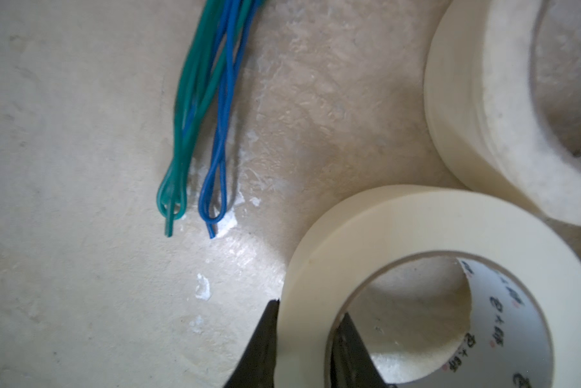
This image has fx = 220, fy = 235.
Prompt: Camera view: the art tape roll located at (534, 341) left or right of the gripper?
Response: Going by the photo, right.

